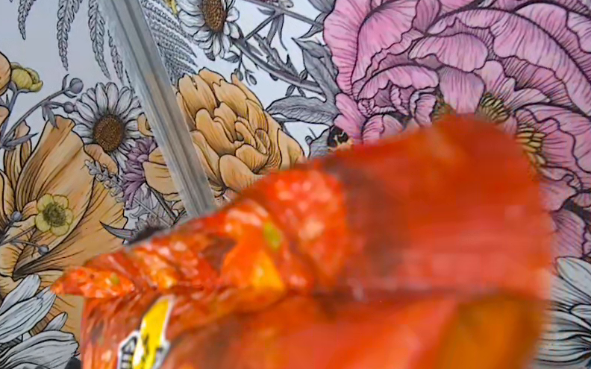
distance from camera to point (73, 8) in centimeters? 66.2 centimetres
distance from camera to point (298, 12) in centimeters? 53.8 centimetres
distance from camera to point (230, 59) in centimeters? 64.4 centimetres
distance from camera to point (584, 46) in centimeters? 39.5 centimetres
distance from camera to point (63, 324) in centimeters? 72.9 centimetres
